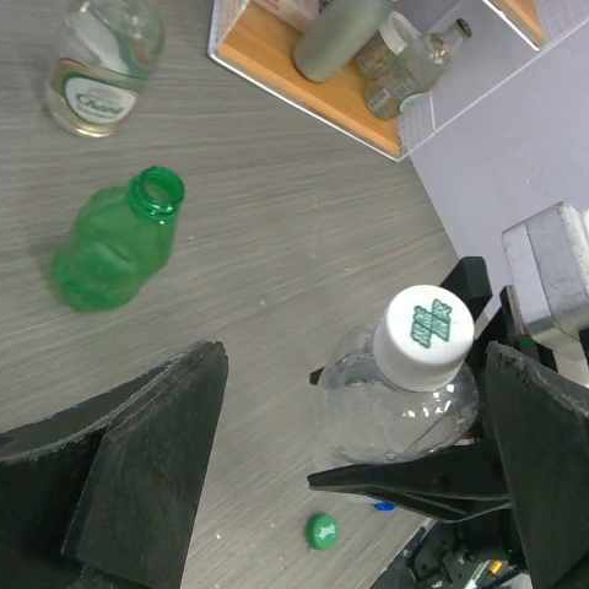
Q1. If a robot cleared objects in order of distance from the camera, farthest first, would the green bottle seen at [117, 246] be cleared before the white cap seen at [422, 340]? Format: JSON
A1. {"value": "yes"}

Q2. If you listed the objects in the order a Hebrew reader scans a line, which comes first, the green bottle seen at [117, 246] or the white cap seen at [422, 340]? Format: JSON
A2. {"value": "the white cap"}

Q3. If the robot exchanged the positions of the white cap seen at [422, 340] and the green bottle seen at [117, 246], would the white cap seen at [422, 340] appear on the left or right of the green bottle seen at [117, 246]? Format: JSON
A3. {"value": "left"}

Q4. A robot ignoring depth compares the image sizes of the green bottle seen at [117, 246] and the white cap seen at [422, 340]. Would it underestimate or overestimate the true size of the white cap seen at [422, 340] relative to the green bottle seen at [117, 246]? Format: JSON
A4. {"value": "overestimate"}

